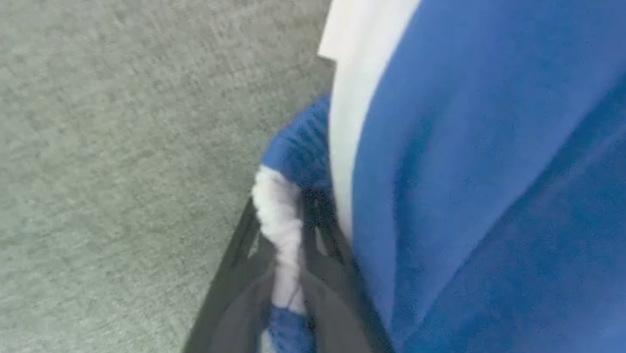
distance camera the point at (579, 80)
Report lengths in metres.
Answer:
0.079 m.
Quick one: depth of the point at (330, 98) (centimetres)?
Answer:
7.6 cm.
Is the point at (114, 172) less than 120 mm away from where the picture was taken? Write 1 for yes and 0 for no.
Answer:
1
